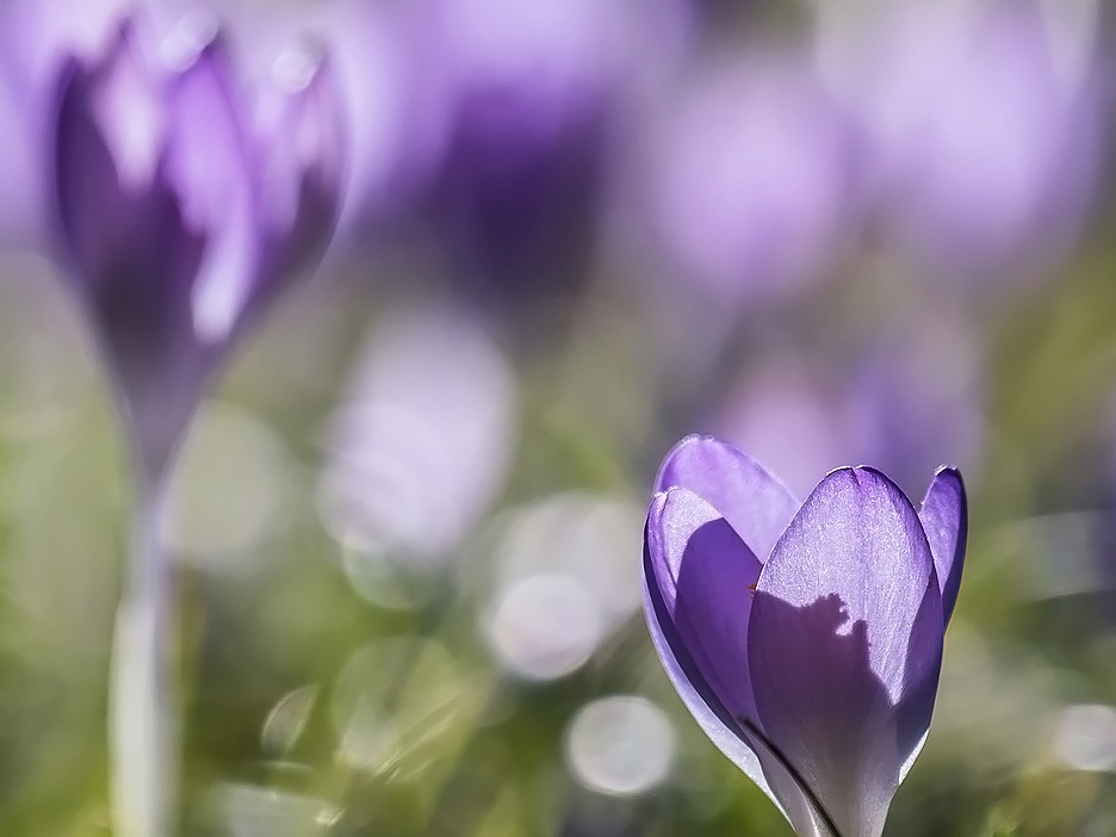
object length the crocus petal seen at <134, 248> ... 5.1 centimeters
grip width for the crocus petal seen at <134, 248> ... 1.7 centimeters
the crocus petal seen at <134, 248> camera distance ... 36.5 centimeters
